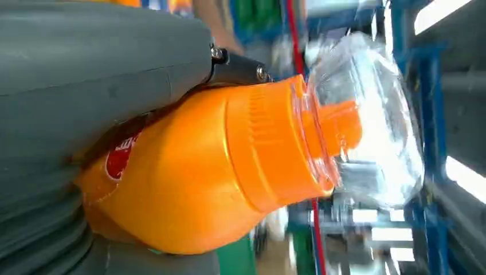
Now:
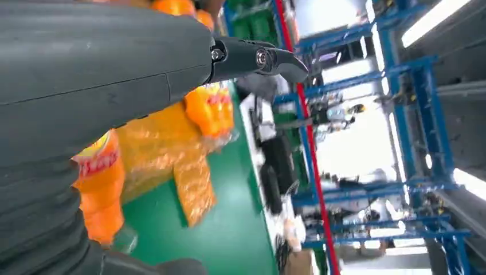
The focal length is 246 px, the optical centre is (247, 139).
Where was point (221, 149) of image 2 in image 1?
hidden
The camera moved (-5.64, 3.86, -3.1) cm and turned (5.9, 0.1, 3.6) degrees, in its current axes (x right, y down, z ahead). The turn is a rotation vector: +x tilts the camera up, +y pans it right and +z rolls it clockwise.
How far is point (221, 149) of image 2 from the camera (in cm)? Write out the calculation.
In image 1: hidden, so can't triangulate
Estimated depth ≈ 63.5 cm
